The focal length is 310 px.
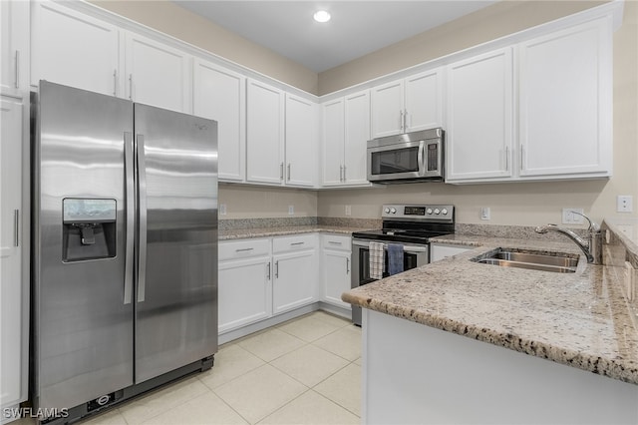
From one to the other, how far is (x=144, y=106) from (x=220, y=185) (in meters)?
1.23

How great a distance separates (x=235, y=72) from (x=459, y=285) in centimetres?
273

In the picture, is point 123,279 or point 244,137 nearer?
point 123,279

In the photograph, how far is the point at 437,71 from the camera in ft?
9.20

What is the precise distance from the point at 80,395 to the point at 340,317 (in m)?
2.21

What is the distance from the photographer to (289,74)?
3.85m

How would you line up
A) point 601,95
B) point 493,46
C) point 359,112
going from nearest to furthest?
point 601,95 → point 493,46 → point 359,112

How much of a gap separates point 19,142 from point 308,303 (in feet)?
8.50

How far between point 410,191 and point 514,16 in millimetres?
1763

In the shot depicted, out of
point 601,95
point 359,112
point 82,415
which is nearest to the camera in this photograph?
point 82,415

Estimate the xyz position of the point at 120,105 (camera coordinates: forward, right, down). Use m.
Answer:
(1.81, -1.16, -0.63)

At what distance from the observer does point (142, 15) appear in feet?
8.54

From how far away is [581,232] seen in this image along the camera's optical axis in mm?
2354

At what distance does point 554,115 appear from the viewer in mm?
2236

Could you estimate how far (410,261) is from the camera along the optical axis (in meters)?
2.67

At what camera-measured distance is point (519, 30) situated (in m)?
2.68

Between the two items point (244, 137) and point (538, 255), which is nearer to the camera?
point (538, 255)

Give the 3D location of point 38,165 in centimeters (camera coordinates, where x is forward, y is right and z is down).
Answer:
(159, -143, -24)

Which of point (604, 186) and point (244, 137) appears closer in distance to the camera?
point (604, 186)

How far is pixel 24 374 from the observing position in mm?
1687

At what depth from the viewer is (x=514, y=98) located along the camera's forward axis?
2.40 meters

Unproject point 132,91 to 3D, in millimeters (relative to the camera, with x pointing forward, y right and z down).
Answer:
(2197, -1323, -858)

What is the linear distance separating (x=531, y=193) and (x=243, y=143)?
8.42 ft
